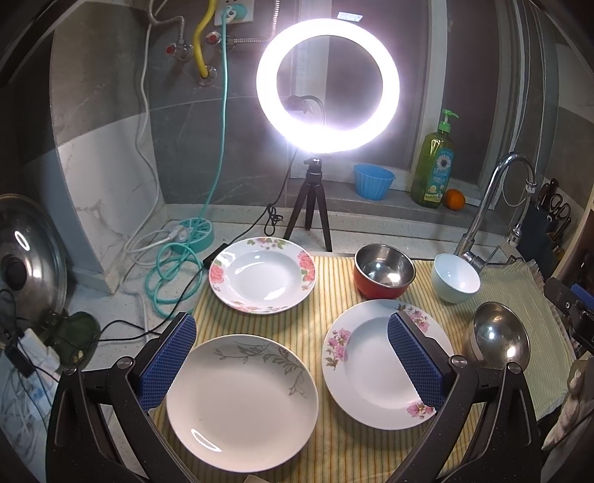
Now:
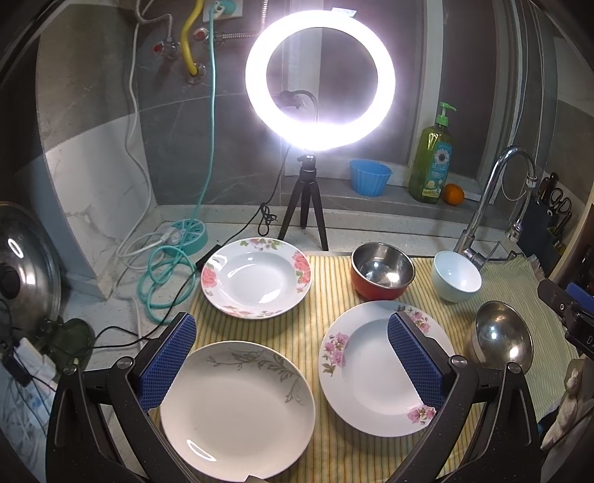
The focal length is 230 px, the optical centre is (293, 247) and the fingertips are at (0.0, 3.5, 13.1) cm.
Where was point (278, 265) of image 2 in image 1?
[284, 263]
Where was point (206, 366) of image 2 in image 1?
[213, 358]
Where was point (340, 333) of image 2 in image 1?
[342, 329]
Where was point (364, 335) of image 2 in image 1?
[366, 332]
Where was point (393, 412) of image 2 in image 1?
[393, 406]
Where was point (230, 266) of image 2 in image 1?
[237, 263]
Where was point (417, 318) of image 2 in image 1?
[416, 317]
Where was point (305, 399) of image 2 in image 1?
[309, 391]
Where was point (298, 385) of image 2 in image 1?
[302, 378]
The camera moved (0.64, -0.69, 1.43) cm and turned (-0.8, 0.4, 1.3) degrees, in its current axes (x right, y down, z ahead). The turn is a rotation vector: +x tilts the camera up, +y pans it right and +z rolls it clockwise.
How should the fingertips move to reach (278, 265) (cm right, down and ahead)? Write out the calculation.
In image 1: (284, 263)
Lens distortion: small
With the camera's turn undone = (284, 263) rotated by (0.8, -0.4, -1.3) degrees = (283, 260)
Parallax in x = 283 - 278 = 5 px, too small to triangulate
Depth by eye ≈ 39.4 cm
Right of the camera = (x - centre x) · depth / focal length = (278 - 293) · 39.4 / 230 = -2.6 cm
Down from the camera = (y - centre y) · depth / focal length = (265 - 247) · 39.4 / 230 = 3.1 cm
From the fingertips = (right, down, depth) - fingertips = (-2.6, 3.1, 39.4) - (0.0, 3.5, 13.1) = (-2.6, -0.4, 26.3) cm
Between the fingers? no
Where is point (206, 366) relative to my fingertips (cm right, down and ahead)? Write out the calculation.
In image 1: (213, 358)
Lens distortion: too large to triangulate
Depth by eye ≈ 24.5 cm
Right of the camera ≈ -10.9 cm
Down from the camera ≈ 14.9 cm
From the fingertips = (right, down, depth) - fingertips = (-10.9, 14.9, 24.5) - (0.0, 3.5, 13.1) = (-10.9, 11.4, 11.4) cm
Between the fingers? no
